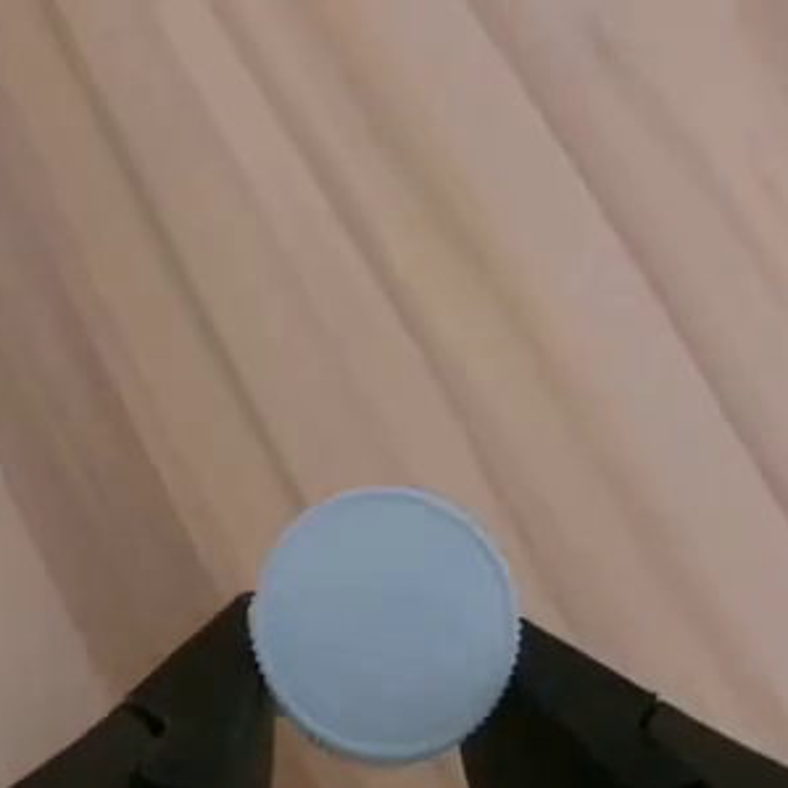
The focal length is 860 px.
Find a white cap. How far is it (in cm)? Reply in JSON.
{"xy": [383, 604], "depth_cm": 8.6}
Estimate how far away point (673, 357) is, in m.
0.190
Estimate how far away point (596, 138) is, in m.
0.203
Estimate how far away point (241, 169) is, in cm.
19.3
